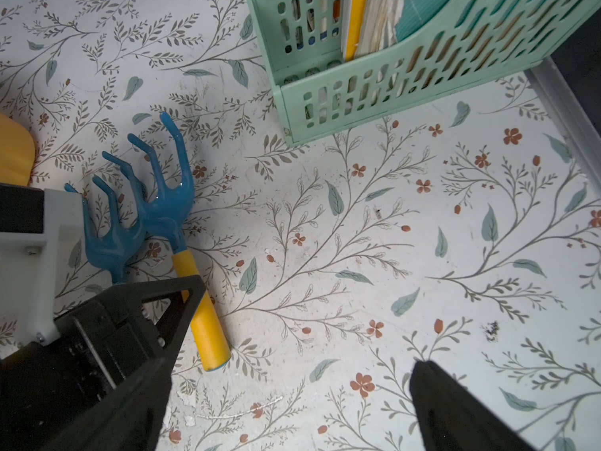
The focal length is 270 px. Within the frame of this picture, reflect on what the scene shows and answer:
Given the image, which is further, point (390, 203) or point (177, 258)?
point (390, 203)

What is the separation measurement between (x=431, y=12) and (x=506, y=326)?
0.25 m

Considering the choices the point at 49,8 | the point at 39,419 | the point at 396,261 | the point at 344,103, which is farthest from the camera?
the point at 49,8

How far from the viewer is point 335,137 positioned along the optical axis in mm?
286

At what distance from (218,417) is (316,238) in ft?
0.61

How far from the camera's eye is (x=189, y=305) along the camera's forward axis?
0.22 metres

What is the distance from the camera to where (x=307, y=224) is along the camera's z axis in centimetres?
27.5

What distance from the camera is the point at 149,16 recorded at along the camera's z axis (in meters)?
0.33

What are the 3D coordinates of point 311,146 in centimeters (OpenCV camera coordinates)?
(1.1, -7.9, 28.7)

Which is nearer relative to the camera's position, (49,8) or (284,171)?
(284,171)

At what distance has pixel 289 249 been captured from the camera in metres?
0.27

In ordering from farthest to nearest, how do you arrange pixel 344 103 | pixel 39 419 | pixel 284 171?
pixel 284 171 → pixel 344 103 → pixel 39 419

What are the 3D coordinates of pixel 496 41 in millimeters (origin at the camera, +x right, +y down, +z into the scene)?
(163, -142, 225)

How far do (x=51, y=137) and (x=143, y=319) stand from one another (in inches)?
11.53

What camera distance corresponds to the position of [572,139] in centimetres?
26.3

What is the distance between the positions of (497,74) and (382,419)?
32.9 centimetres

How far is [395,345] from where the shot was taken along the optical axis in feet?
0.82

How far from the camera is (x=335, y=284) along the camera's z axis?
0.26 meters

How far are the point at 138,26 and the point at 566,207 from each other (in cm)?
50.9

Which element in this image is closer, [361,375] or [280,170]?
[361,375]

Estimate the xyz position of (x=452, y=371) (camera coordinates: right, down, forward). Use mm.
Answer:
(135, 121, 244)

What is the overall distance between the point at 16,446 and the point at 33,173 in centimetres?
30.9

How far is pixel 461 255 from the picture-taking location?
10.13 inches
